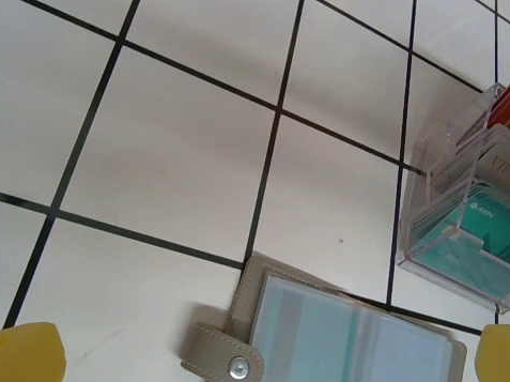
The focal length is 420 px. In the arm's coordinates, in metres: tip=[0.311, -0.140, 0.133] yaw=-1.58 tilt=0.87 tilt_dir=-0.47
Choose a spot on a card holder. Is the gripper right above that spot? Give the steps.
Card holder: pixel (334, 371)
Where the gripper would land: (146, 330)
Gap right in the image ~ 0.097 m
Gap up in the image ~ -0.022 m
Image right, in the arm's axes = (cos(yaw), sin(yaw)) = (cos(-1.58), sin(-1.58)) = (-0.009, -1.000)
Image up, in the arm's axes = (-sin(yaw), cos(yaw)) = (1.000, -0.009)
Move = gap right * image right + gap up * image up = 0.097 * (-0.009, -1.000) + (-0.022) * (1.000, -0.009) = (-0.023, -0.097) m
Goal = tip + move = (0.311, -0.140) + (-0.023, -0.097) = (0.288, -0.237) m
Distance to move = sqrt((-0.023)**2 + (-0.097)**2) = 0.100 m
Lined up (within 0.02 m)? 0.100 >= 0.02, so no
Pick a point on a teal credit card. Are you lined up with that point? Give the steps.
Teal credit card: pixel (499, 243)
Where the gripper would land: (146, 330)
Gap right in the image ~ 0.202 m
Gap up in the image ~ 0.050 m
Image right, in the arm's axes = (cos(yaw), sin(yaw)) = (cos(-1.58), sin(-1.58)) = (-0.009, -1.000)
Image up, in the arm's axes = (-sin(yaw), cos(yaw)) = (1.000, -0.009)
Move = gap right * image right + gap up * image up = 0.202 * (-0.009, -1.000) + 0.050 * (1.000, -0.009) = (0.048, -0.202) m
Goal = tip + move = (0.311, -0.140) + (0.048, -0.202) = (0.359, -0.342) m
Distance to move = sqrt(0.048**2 + (-0.202)**2) = 0.208 m
Lined up (within 0.02 m)? 0.208 >= 0.02, so no
